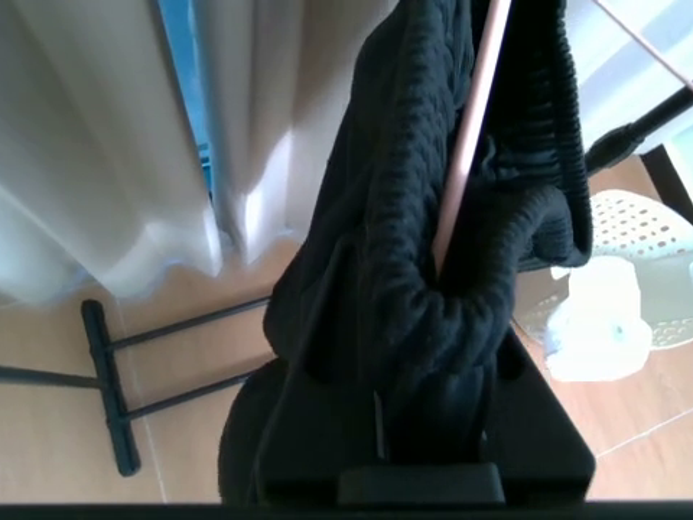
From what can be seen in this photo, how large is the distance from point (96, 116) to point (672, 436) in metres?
1.605

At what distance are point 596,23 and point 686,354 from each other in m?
1.252

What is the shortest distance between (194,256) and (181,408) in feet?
1.201

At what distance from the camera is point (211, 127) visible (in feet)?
2.086

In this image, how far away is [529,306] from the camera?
1.167 meters

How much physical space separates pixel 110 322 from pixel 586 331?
1098 mm

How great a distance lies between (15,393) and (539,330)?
4.059 ft

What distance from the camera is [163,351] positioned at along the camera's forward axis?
1.158 metres

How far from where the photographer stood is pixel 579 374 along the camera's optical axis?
40.23 inches

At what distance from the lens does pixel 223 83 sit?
1.794 feet

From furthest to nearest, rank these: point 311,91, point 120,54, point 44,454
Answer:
point 44,454 > point 311,91 > point 120,54

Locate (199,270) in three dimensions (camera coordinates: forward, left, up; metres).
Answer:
(1.214, 0.373, -0.028)

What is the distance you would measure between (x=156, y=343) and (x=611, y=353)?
104.7 centimetres

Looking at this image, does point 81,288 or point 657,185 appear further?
point 657,185

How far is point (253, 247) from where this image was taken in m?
1.114

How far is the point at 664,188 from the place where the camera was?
1524 millimetres

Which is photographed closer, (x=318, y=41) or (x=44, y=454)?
(x=318, y=41)

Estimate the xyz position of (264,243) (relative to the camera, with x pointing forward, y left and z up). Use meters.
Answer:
(1.167, 0.200, 0.041)

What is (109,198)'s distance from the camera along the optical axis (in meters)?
0.736

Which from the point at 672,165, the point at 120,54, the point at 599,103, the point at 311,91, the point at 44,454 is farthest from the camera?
the point at 672,165

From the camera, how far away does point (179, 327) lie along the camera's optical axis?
117.5 cm

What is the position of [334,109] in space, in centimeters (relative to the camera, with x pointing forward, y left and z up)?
(67.8, 1.7, 21.7)
